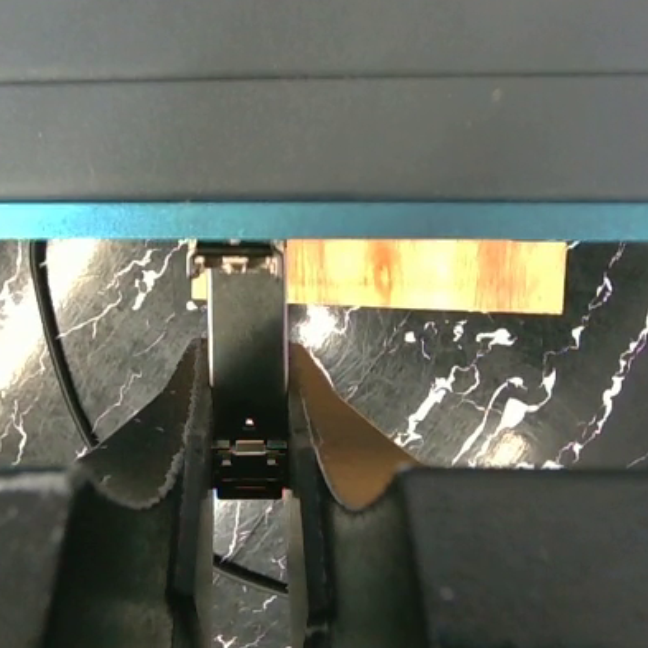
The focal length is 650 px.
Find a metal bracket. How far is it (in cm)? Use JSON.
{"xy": [246, 269], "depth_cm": 11.5}
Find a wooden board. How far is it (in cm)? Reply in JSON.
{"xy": [404, 274], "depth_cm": 38.5}
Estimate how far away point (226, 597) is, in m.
0.412
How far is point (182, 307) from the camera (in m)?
0.403
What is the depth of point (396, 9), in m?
0.080
